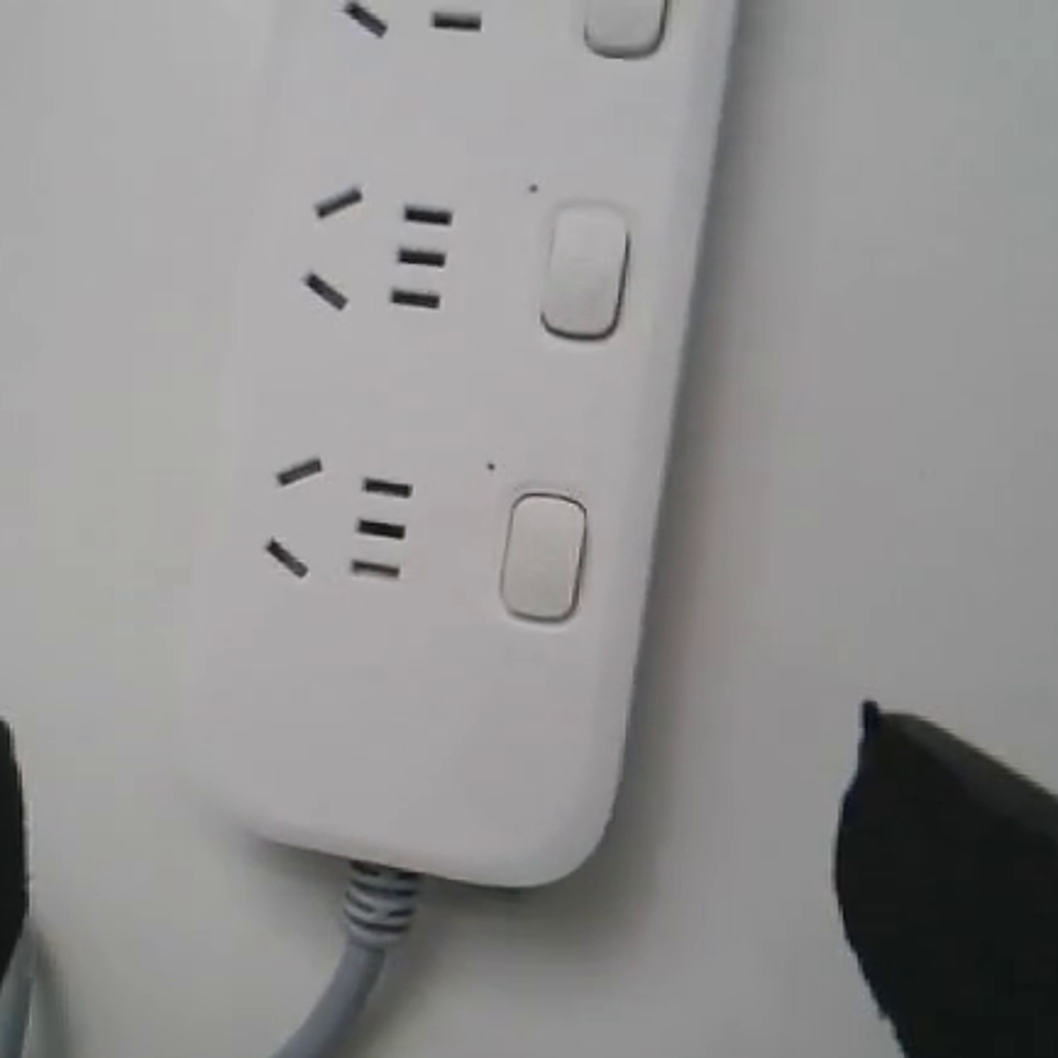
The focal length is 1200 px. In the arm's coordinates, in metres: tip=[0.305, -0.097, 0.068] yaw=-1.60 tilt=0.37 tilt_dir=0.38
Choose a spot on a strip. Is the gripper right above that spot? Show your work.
Strip: at (453, 489)
Going straight down, the gripper lands at: (493, 740)
Error right in the image ≈ -0.007 m
Error up in the image ≈ 0.037 m
Image right, in the arm's axes = (cos(yaw), sin(yaw)) = (cos(-1.60), sin(-1.60)) = (-0.029, -1.000)
Image up, in the arm's axes = (-sin(yaw), cos(yaw)) = (1.000, -0.029)
Move = error right * image right + error up * image up = -0.007 * (-0.029, -1.000) + 0.037 * (1.000, -0.029) = (0.037, 0.006) m
New position = tip + move = (0.305, -0.097) + (0.037, 0.006) = (0.342, -0.091) m
Length of the move = sqrt(0.037^2 + 0.006^2) = 0.037 m
Lined up (within 0.02 m)? 0.037 >= 0.02, so no
